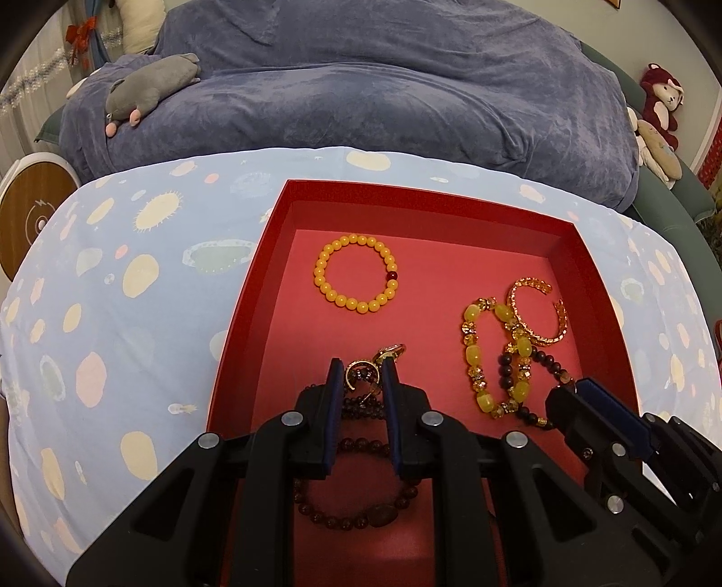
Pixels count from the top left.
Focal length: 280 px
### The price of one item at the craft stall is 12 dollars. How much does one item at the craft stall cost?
One item at the craft stall costs 12 dollars.

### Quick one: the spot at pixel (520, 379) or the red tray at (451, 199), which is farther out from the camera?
The red tray at (451, 199).

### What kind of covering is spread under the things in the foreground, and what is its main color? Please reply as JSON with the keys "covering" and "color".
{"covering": "patterned cloth", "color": "light blue"}

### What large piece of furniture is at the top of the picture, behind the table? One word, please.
Sofa

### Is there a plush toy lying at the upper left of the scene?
Yes, a gray one.

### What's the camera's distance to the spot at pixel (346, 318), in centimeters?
17.9 cm.

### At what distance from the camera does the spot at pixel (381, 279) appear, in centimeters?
19.7 cm.

